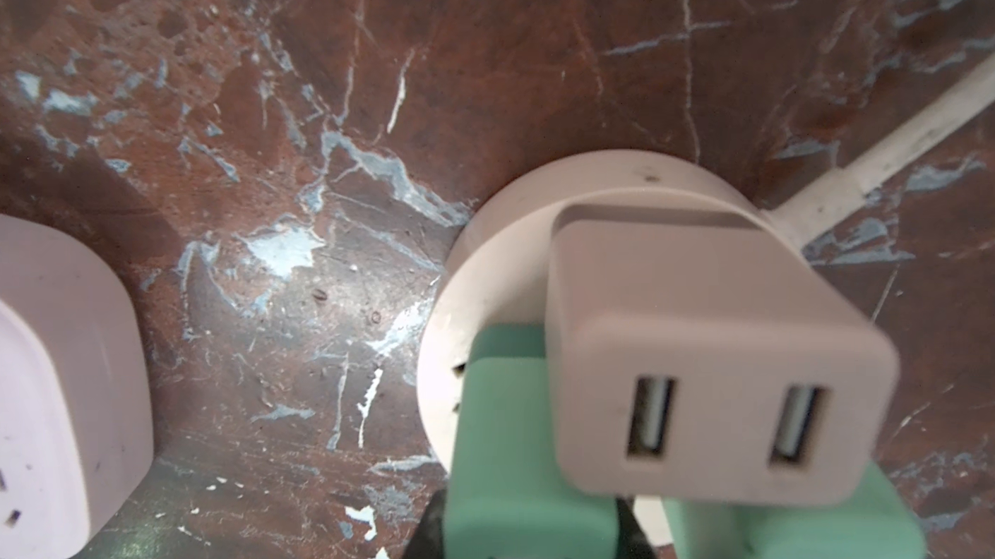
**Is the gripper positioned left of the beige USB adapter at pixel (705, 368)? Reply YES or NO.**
YES

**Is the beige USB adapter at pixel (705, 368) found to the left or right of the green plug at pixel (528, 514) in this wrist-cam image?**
right

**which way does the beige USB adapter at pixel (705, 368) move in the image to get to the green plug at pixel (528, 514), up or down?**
down

